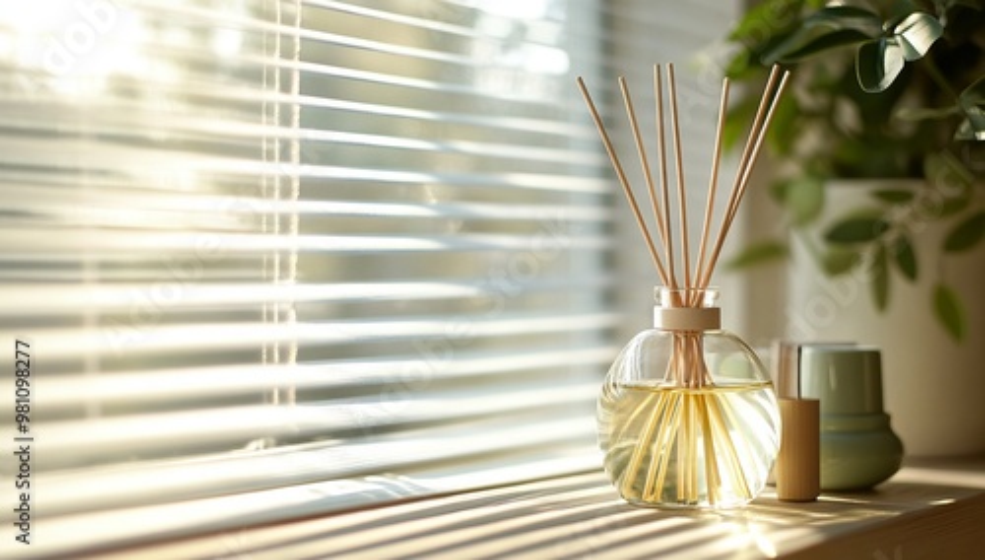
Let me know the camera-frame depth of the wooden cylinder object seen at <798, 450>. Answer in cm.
109 cm
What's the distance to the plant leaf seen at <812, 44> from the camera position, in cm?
113 cm
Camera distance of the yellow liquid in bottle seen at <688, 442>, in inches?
42 in
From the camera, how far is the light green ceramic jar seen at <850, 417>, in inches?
45 in
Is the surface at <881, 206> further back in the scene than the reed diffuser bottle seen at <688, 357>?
Yes
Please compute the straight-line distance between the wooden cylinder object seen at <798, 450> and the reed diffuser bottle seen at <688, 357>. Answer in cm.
8 cm
